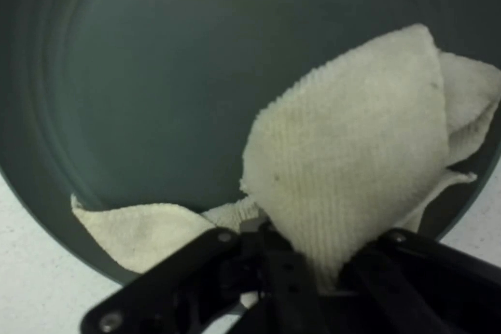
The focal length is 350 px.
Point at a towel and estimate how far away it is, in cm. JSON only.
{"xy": [382, 117], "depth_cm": 11.6}
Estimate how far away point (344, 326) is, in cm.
8.5
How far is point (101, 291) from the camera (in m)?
0.285
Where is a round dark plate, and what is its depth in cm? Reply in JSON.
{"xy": [123, 81], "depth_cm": 19.5}
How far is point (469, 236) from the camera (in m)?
0.217
